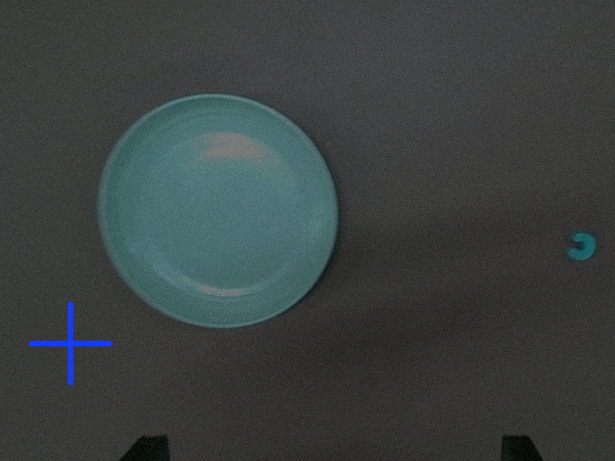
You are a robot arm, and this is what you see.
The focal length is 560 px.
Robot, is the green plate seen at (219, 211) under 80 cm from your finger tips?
Yes

